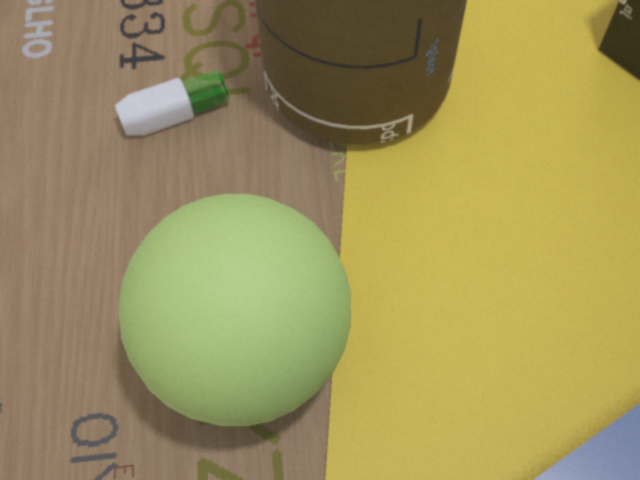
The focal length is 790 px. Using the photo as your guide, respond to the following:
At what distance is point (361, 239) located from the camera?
10.81 inches

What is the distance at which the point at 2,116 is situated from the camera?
1.000ft

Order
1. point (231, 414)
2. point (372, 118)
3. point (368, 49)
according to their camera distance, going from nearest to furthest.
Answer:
point (231, 414) < point (368, 49) < point (372, 118)

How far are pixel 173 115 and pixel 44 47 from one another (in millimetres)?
72

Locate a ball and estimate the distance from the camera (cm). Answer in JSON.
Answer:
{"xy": [235, 310], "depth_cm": 19.5}

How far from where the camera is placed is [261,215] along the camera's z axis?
21.0 cm

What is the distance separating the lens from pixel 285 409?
21.5 centimetres

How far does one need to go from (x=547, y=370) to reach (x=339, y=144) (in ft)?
0.364

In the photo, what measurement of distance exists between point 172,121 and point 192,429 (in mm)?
117

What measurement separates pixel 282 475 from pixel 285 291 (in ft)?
0.230

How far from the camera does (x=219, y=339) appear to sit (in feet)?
0.641

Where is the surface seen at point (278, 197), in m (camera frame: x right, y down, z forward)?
(-0.015, -0.015, 0.285)

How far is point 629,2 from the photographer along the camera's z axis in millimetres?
286

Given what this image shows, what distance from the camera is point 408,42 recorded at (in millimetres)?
243

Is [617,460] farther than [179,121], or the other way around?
[179,121]

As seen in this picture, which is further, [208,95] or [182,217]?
[208,95]

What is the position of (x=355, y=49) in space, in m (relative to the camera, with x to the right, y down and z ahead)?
(0.011, -0.059, 0.242)

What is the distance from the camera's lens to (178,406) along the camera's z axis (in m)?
0.211
